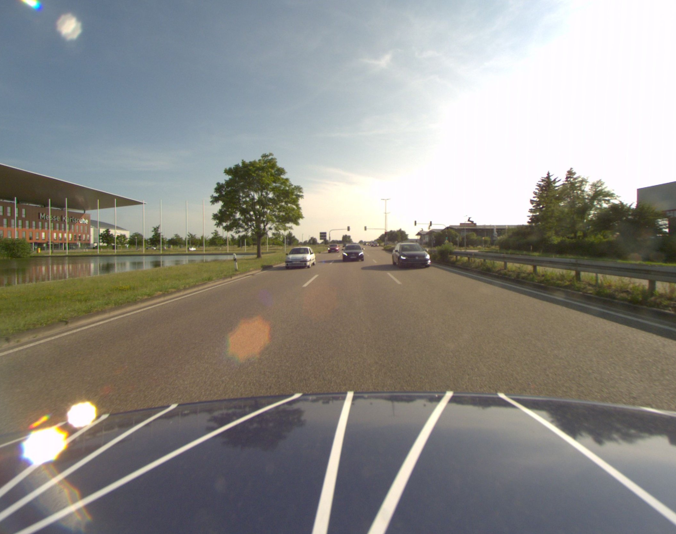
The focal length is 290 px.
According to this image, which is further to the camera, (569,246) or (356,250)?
(569,246)

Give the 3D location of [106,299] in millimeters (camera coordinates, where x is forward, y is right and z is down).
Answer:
(11791, -8855, 1208)

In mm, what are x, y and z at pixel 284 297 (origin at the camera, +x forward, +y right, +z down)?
(9548, -1696, 947)

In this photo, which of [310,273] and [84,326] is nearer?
[84,326]

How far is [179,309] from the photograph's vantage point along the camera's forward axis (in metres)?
8.37

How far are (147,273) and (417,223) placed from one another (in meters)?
53.5

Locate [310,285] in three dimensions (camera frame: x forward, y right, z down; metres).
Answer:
(11.98, -1.11, 0.72)

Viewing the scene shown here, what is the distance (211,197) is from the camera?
3549 centimetres

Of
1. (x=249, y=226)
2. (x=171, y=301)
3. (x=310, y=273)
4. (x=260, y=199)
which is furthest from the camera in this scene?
(x=249, y=226)

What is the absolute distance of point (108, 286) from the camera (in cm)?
1458

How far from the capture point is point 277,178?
115ft

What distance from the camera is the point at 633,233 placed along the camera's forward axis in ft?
99.6

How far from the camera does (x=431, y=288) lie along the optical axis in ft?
33.2

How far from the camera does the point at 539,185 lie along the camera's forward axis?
56.4 meters

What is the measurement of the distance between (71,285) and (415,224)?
2268 inches

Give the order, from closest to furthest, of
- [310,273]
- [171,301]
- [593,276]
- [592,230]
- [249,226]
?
[593,276] → [171,301] → [310,273] → [249,226] → [592,230]

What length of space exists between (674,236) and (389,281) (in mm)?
34996

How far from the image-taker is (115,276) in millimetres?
18845

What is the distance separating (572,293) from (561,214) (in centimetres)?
3836

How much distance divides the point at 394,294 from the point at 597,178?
4638 cm

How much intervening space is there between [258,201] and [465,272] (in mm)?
25366

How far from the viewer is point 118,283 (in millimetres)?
15797

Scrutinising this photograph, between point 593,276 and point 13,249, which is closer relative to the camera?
point 593,276
